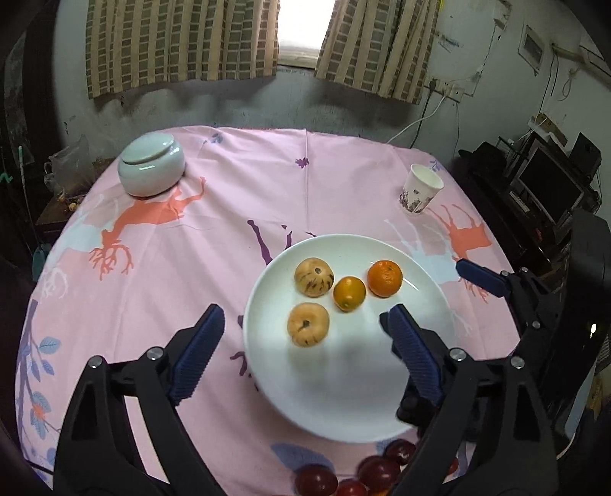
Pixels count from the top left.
- How far is the point at 134,239 from where the picture was taken?
- Around 291 mm.
- How far is the point at 192,312 from where the picture was taken?
- Around 243 mm.
- How far is the point at 421,253 from where the picture was taken?
- Around 358 mm.
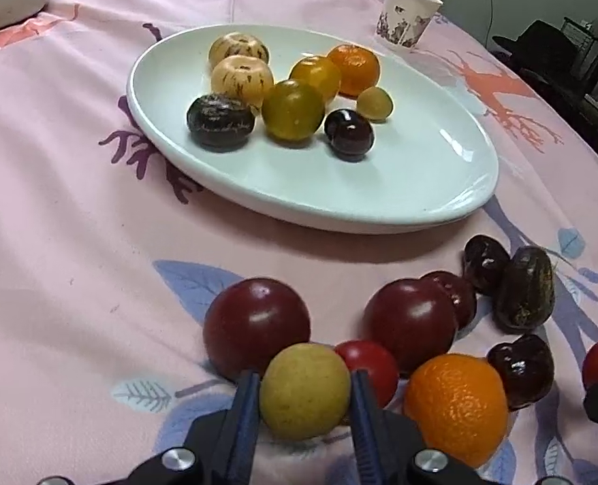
- How far is the point at 164,26 from where the picture was taken?
- Around 348 mm.
- How far is the point at 201,286 from where the picture was taken?
- Around 179 mm.
- How far is the point at 461,303 from where the picture was taken?
- Around 181 mm.
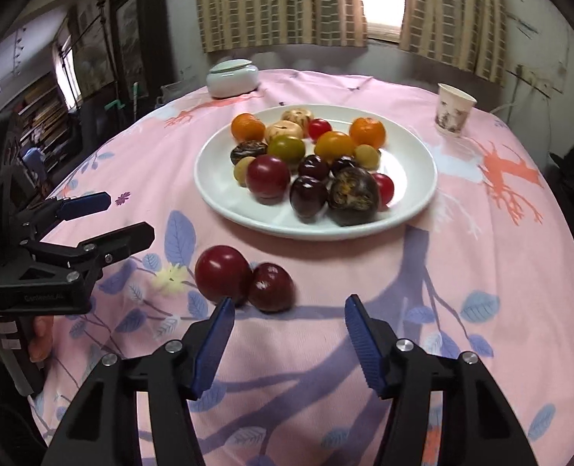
- How far is the point at 316,205 from where the picture was taken?
- Around 180 mm.
- How far is the point at 252,65 from where the picture was taken?
- Around 490 mm.
- How far is the point at 355,248 from where the picture was taken?
- Around 180 mm.
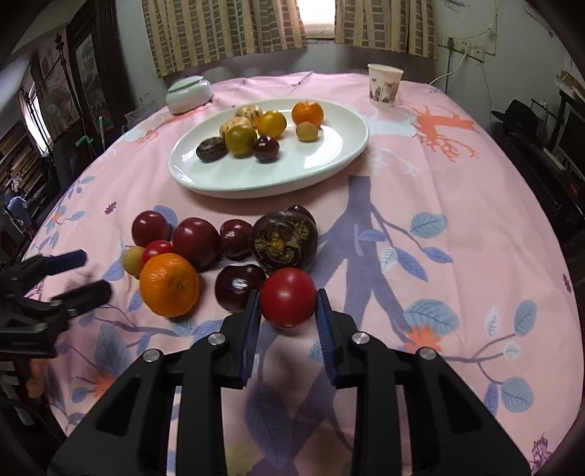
- How far is the point at 169,367 from where the picture was taken?
- Around 63 mm.
- How far is the point at 290,380 from where the picture was taken?
- Around 115 mm.
- How far is the point at 407,364 from where the picture was taken?
- Around 65 mm.
